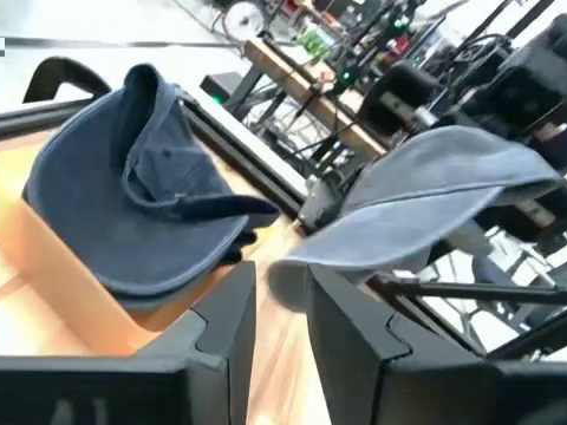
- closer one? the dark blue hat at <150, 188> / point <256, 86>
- The dark blue hat at <150, 188>
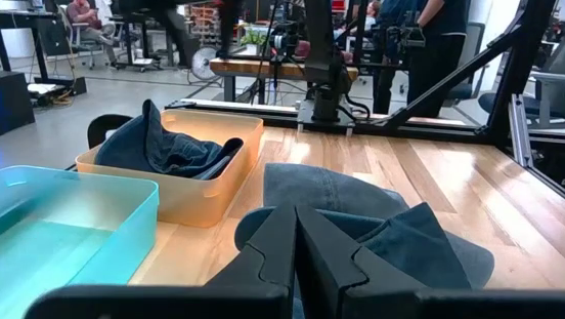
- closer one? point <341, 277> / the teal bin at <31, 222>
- Point <341, 277>
